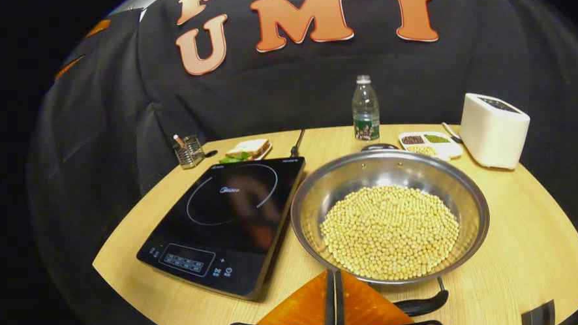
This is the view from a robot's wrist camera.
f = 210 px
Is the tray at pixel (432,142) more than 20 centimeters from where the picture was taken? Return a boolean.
true
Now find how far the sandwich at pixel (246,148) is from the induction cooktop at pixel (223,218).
Straight line: 31.7 centimeters.
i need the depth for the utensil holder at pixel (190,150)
The utensil holder at pixel (190,150) sits about 63.8 centimeters away.
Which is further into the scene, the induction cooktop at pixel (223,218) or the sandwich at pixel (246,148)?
It would be the sandwich.
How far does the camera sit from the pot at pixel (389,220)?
About 24.8 centimeters.
